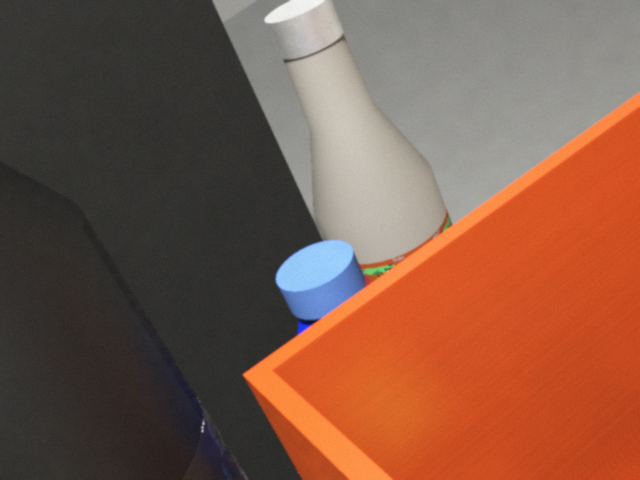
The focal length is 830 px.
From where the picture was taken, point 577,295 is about 307 mm away.
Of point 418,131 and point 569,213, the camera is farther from point 418,131.
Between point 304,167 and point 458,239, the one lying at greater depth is point 304,167.
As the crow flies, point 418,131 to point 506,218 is 2573 mm.
